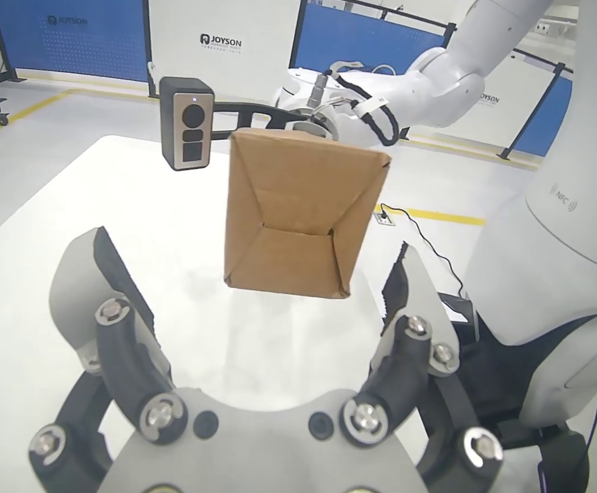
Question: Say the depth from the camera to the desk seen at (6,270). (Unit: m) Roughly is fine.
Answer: 0.30 m

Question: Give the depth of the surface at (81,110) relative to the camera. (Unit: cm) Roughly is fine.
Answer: 207 cm

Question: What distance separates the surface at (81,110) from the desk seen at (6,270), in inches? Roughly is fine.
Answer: 105 in

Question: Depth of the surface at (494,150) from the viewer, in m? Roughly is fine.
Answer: 3.53 m

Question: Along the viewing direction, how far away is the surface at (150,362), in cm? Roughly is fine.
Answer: 7 cm

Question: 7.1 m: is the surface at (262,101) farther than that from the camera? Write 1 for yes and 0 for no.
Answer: 0

